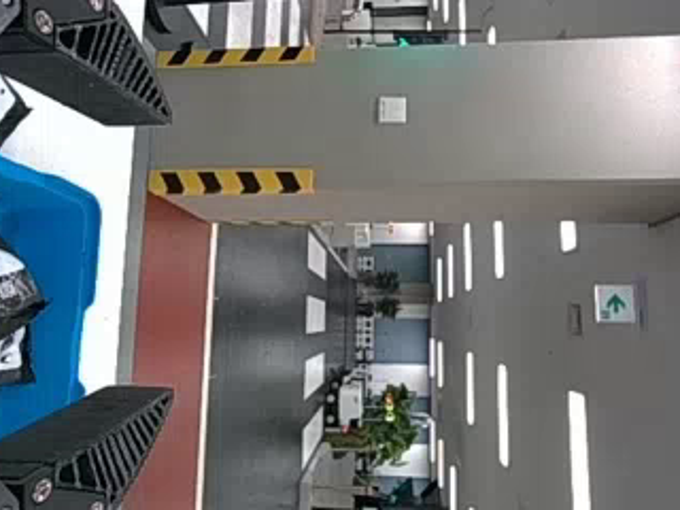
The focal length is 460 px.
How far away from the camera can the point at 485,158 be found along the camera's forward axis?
203.8 cm

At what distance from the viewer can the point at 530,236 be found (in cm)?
510.0

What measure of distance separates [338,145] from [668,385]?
2238 mm

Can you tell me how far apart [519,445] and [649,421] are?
293.4cm

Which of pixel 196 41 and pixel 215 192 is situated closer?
pixel 215 192

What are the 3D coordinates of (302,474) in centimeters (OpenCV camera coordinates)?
(-51.6, 304.7, 637.6)

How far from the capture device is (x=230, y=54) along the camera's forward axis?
2252 mm

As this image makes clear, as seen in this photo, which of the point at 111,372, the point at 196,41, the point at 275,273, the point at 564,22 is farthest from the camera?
the point at 275,273

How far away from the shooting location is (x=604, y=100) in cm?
202.8

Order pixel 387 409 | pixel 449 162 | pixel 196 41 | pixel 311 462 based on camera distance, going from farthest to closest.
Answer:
pixel 387 409, pixel 311 462, pixel 196 41, pixel 449 162

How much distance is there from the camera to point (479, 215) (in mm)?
2633

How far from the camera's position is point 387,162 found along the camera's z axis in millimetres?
2080

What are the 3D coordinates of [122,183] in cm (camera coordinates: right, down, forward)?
(-32.0, -10.5, 67.6)

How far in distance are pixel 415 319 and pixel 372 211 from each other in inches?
372.98

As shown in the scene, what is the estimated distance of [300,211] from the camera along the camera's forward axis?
2.558 meters

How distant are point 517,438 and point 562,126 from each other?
4524 mm

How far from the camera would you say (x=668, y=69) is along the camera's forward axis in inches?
79.71

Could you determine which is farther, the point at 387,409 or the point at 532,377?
the point at 387,409

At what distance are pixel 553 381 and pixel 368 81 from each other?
3476 mm

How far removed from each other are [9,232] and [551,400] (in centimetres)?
472.5

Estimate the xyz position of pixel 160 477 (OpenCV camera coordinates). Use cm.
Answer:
(-97.7, 120.9, 250.0)

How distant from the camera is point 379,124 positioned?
211.4cm

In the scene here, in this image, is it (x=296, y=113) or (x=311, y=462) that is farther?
(x=311, y=462)
